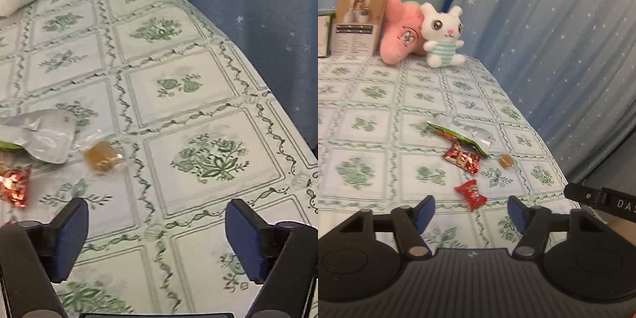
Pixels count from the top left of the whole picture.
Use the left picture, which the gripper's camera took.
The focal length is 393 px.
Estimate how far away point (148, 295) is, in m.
0.213
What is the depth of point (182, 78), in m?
0.347
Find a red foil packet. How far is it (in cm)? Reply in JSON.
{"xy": [8, 181], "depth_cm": 27.9}
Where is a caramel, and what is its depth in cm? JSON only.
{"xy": [102, 155], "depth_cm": 28.8}
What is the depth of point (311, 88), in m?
0.955
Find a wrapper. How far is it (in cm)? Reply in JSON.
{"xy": [23, 136], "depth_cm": 30.5}
